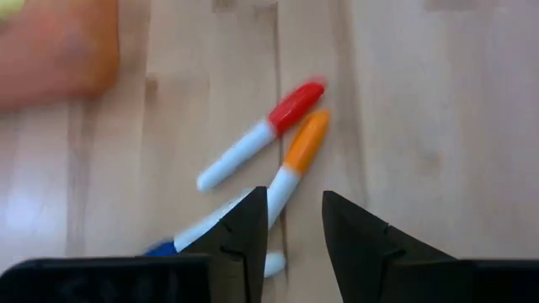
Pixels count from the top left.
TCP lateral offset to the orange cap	right: 1.1 cm
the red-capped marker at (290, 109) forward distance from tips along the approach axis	4.9 cm
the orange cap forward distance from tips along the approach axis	4.3 cm
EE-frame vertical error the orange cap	up: 1.6 cm
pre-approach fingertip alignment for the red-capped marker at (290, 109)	left: 0.0 cm, then up: 2.8 cm
